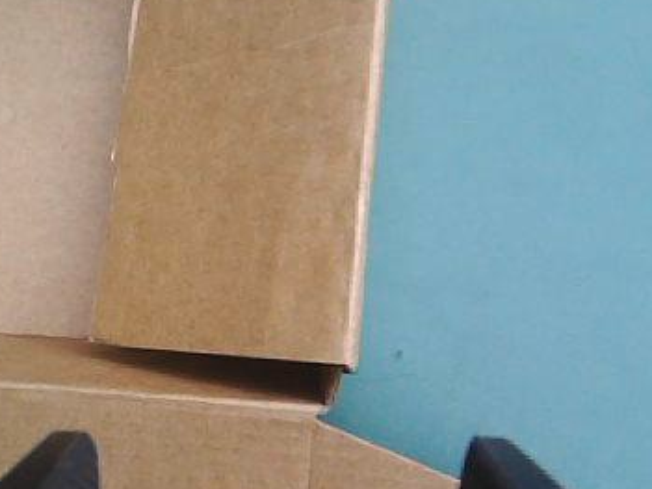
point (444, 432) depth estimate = 32.2 centimeters
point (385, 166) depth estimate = 33.9 centimeters
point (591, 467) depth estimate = 32.2 centimeters
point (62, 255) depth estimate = 32.7 centimeters
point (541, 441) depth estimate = 32.3 centimeters
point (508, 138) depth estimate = 34.2 centimeters
